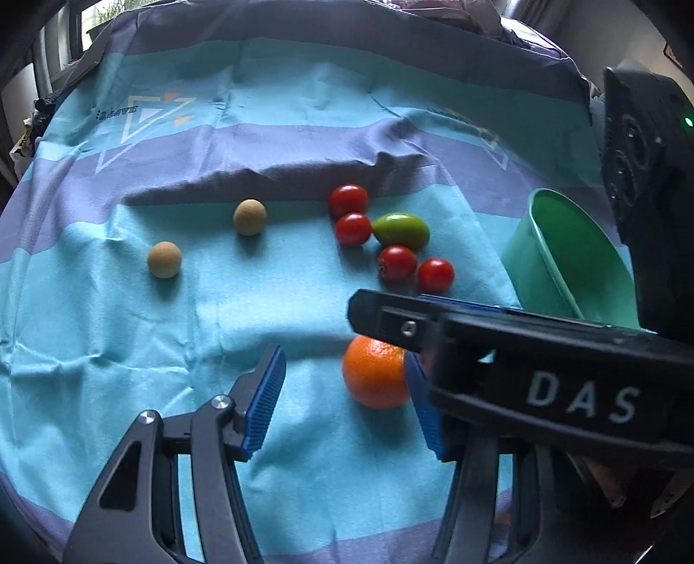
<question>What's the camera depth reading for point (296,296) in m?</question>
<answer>0.173 metres</answer>
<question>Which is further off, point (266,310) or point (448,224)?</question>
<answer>Point (448,224)</answer>
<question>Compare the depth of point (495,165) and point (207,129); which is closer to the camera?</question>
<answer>Point (207,129)</answer>
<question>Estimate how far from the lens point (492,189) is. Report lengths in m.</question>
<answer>0.300 metres</answer>
